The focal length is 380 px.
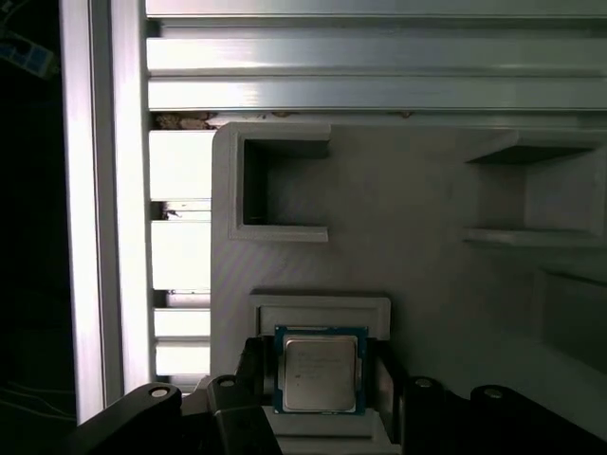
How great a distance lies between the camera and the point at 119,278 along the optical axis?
0.171 metres

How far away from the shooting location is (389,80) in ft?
0.542

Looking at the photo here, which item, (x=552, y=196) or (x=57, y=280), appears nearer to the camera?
(x=552, y=196)

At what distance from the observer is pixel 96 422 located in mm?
85

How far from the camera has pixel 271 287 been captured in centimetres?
16.2

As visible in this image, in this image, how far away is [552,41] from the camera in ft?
0.538

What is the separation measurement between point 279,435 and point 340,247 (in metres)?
0.086

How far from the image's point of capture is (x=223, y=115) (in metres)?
0.168

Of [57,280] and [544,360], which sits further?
[57,280]

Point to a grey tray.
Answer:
[408,218]

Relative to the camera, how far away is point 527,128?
16.8 centimetres

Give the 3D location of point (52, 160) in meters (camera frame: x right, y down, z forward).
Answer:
(-0.659, -0.196, 0.985)

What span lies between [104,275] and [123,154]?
56 millimetres

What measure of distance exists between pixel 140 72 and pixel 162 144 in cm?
3.3

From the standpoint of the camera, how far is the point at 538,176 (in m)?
0.152

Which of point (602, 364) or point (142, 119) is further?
point (142, 119)

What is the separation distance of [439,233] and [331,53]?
0.092m

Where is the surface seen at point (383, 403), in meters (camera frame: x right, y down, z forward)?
(0.029, 0.059, 0.131)
